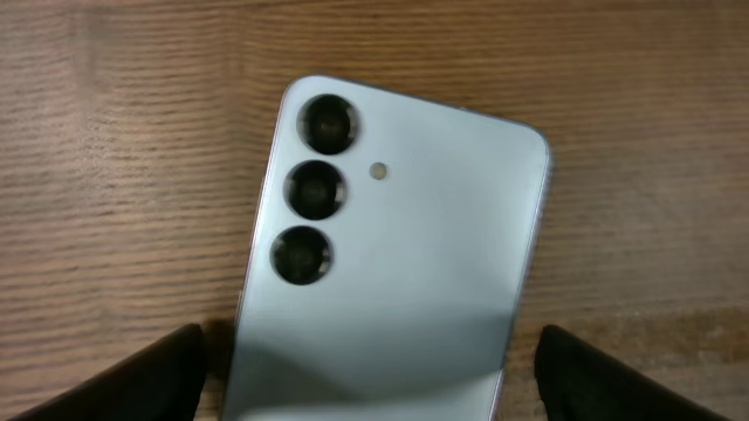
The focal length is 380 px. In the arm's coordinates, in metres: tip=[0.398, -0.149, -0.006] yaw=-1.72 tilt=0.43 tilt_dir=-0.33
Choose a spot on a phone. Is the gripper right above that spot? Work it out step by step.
Phone: at (404, 185)
Where the gripper would land: (371, 345)
Error right in the image ≈ 0.007 m
Error up in the image ≈ 0.040 m
Image right, in the arm's axes = (cos(yaw), sin(yaw)) = (cos(-1.72), sin(-1.72)) = (-0.149, -0.989)
Image up, in the arm's axes = (-sin(yaw), cos(yaw)) = (0.989, -0.149)
Move = error right × image right + error up × image up = 0.007 × (-0.149, -0.989) + 0.040 × (0.989, -0.149) = (0.039, -0.013) m
Target = tip + move = (0.398, -0.149) + (0.039, -0.013) = (0.437, -0.162) m
Distance to move = √(0.039² + (-0.013)²) = 0.041 m
Lined up (within 0.02 m)? 0.041 ≥ 0.02, so no
